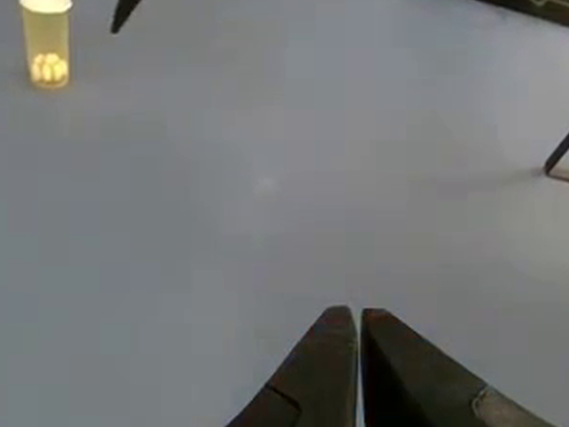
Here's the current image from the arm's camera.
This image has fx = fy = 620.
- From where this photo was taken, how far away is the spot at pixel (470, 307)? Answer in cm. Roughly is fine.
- about 35cm
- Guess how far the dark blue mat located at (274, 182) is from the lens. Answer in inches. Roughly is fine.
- about 15in
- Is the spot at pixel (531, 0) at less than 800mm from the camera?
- yes
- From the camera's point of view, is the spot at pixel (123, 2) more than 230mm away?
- yes
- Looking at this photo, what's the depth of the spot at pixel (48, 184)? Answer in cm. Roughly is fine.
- about 34cm
